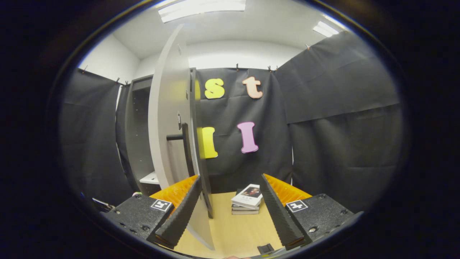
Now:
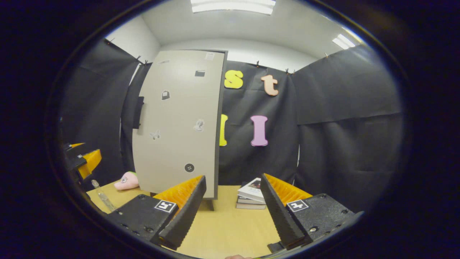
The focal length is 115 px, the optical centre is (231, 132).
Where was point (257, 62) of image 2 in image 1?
[236, 65]
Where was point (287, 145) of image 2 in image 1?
[279, 147]
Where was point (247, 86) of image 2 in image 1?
[229, 93]
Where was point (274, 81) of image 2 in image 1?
[256, 83]
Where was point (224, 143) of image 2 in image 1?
[215, 154]
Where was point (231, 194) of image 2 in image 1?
[226, 201]
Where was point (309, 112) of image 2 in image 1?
[297, 110]
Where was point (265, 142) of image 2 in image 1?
[255, 148]
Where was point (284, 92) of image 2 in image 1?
[268, 92]
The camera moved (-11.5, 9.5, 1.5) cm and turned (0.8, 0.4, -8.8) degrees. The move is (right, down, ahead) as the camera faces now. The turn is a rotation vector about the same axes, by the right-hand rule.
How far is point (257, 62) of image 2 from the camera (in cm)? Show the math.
Match in image 1: (236, 65)
Lens distortion: too large to triangulate
Estimated depth ≈ 104.8 cm
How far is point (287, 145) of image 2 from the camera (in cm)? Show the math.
Match in image 1: (279, 147)
Lens distortion: too large to triangulate
Estimated depth ≈ 95.6 cm
